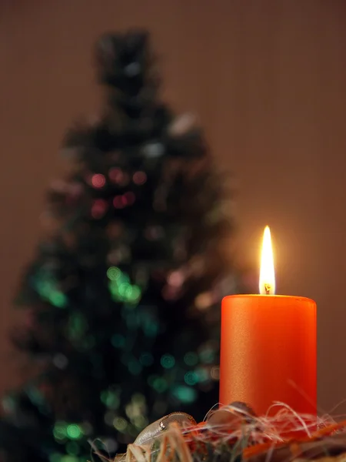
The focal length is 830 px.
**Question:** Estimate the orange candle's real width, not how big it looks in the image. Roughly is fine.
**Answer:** The orange candle: about 0.05 m.

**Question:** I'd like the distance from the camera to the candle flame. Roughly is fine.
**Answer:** Depth: 0.48 m.

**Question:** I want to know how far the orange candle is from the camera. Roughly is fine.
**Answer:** 0.41 m.

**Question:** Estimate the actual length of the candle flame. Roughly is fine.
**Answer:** 0.04 m.

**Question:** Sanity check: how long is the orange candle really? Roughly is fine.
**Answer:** Roughly 0.09 m at its longest.

